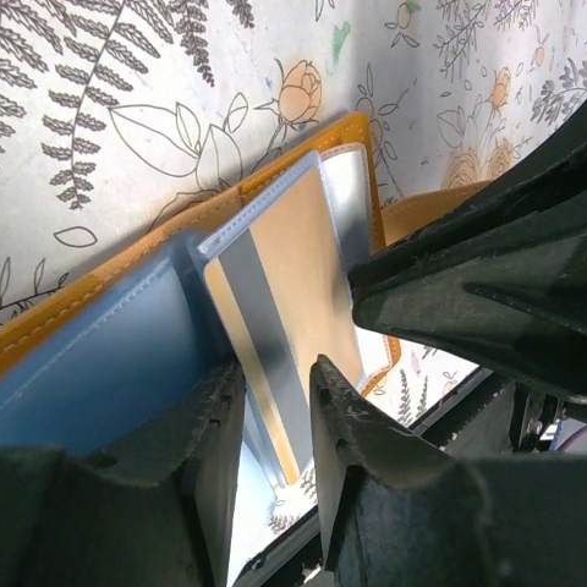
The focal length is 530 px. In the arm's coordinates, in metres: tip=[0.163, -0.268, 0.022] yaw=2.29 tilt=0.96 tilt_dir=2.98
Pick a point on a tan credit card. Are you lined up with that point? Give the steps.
Tan credit card: at (274, 278)
Going straight down, the gripper lands at: (270, 363)
Error right in the picture ≈ 0.002 m
Error up in the picture ≈ 0.025 m
Picture right, in the arm's axes = (cos(yaw), sin(yaw)) = (cos(2.29), sin(2.29)) = (-0.659, 0.752)
Picture up, in the arm's axes = (-sin(yaw), cos(yaw)) = (-0.752, -0.659)
Move = error right × picture right + error up × picture up = 0.002 × (-0.659, 0.752) + 0.025 × (-0.752, -0.659) = (-0.020, -0.015) m
Goal = tip + move = (0.163, -0.268) + (-0.020, -0.015) = (0.143, -0.283) m
Length of the move = √((-0.020)² + (-0.015)²) = 0.025 m
Lined up (within 0.02 m)? 0.025 ≥ 0.02, so no
